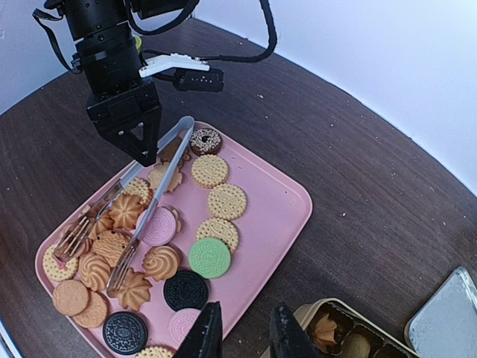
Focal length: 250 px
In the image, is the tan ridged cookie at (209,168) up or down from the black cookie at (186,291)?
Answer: up
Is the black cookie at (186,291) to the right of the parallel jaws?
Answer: no
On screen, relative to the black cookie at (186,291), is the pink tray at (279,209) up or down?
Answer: up
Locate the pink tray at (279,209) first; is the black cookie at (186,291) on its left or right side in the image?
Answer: left
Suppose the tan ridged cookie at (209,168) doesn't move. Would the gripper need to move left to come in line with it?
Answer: yes
